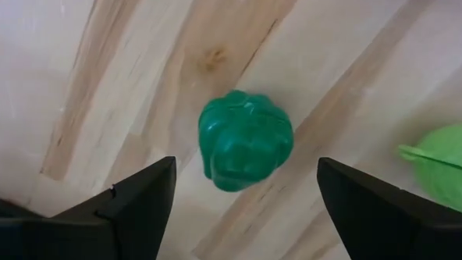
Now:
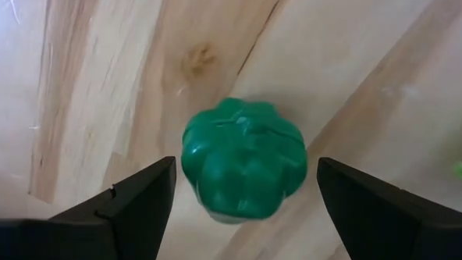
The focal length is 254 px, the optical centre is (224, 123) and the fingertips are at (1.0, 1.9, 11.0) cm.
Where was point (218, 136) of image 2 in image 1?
[229, 116]
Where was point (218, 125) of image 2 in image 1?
[230, 108]
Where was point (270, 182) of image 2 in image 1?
[268, 152]
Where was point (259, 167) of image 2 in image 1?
[261, 141]
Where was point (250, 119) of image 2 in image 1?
[255, 104]
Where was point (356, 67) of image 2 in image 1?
[332, 71]
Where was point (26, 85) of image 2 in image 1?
[58, 71]
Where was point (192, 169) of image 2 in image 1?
[207, 142]
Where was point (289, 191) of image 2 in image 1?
[280, 161]
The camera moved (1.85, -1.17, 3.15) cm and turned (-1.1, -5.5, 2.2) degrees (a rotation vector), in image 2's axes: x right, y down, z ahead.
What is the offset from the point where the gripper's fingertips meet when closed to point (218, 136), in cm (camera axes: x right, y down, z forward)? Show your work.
Match in image 1: (229, 116)
Lens distortion: small
Without the rotation = (229, 116) rotated by (1.1, 5.5, -2.2) degrees = (253, 110)
Shift in x = 253 − 218 = 35 px
Pixels from centre = 253 − 224 = 29 px
Depth = (focal length × move right − pixels from centre × move ahead) / shift = (254 × 1.85 − 29 × 3.15) / 35 = (469.9 − 91.35) / 35 = 378.55 / 35 = 10.8 cm
Right of the camera = (x − centre x) × depth / focal length = (218 − 224) × 10.8 / 254 = -0.3 cm
Down from the camera = (y − centre y) × depth / focal length = (136 − 123) × 10.8 / 254 = 0.6 cm
From the fingertips = (right, down, depth) − fingertips = (-0.3, 0.6, 10.8) − (1.0, 1.9, 11.0) = (-1.3, -1.3, -0.2) cm
Between the fingers? maybe
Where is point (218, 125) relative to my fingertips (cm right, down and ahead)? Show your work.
Match in image 1: (230, 108)
Lens distortion: small
Without the rotation = (230, 108) rotated by (1.1, 5.5, -2.2) degrees = (254, 102)
Shift in x = 254 − 218 = 36 px
Pixels from centre = 254 − 224 = 30 px
Depth = (focal length × move right − pixels from centre × move ahead) / shift = (254 × 1.85 − 30 × 3.15) / 36 = (469.9 − 94.5) / 36 = 375.4 / 36 = 10.4 cm
Right of the camera = (x − centre x) × depth / focal length = (218 − 224) × 10.4 / 254 = -0.2 cm
Down from the camera = (y − centre y) × depth / focal length = (125 − 123) × 10.4 / 254 = 0.1 cm
From the fingertips = (right, down, depth) − fingertips = (-0.2, 0.1, 10.4) − (1.0, 1.9, 11.0) = (-1.2, -1.8, -0.6) cm
Between the fingers? no
